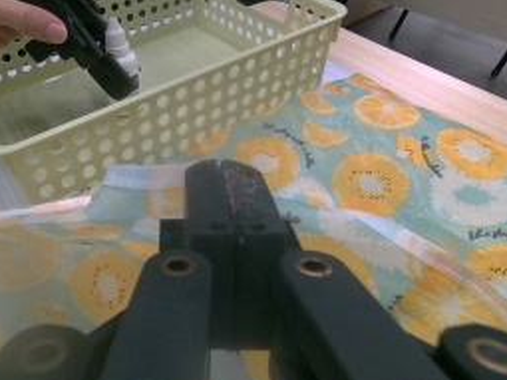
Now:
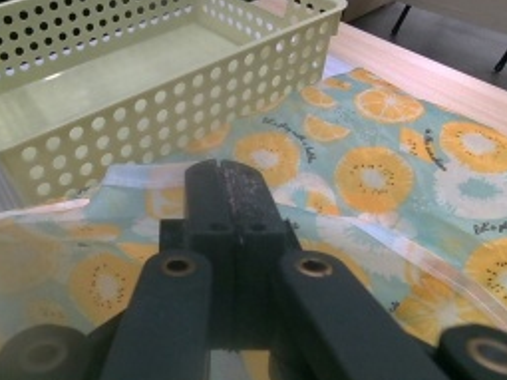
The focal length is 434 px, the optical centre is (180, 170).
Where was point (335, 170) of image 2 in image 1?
[333, 175]
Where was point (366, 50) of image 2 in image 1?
[365, 56]
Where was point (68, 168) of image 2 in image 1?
[71, 170]
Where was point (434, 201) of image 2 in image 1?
[430, 208]
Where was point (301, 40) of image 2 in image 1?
[301, 46]
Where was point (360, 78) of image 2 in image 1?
[359, 84]
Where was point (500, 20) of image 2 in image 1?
[496, 26]
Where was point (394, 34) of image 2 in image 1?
[392, 39]
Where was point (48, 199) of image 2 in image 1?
[50, 199]
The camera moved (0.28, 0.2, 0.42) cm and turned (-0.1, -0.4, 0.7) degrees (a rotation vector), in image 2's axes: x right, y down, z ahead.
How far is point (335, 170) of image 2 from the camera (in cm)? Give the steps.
Match in image 1: (333, 175)
Lens distortion: small
Corrected for the turn = (333, 175) rotated by (0.1, 0.4, -0.7) degrees = (336, 172)
Shift in y = 172 - 170 = 2 px, too small to triangulate
Depth ≈ 30.2 cm
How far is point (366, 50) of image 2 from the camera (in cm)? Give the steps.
Match in image 1: (365, 56)
Lens distortion: small
Corrected for the turn = (365, 56) rotated by (0.1, 0.4, -0.7) degrees = (367, 53)
Shift in y = 53 - 50 = 3 px, too small to triangulate
Depth ≈ 47.1 cm
